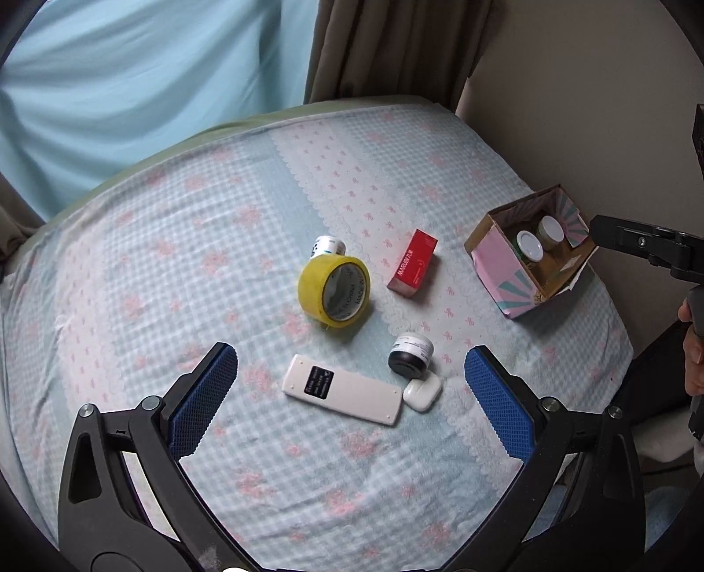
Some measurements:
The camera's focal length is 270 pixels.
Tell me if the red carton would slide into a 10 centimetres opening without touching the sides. Yep
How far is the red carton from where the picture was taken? 39.8 centimetres
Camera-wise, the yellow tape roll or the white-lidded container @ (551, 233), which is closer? The yellow tape roll
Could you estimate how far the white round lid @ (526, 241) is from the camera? 43.8 centimetres
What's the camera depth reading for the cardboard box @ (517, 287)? 38.3 centimetres
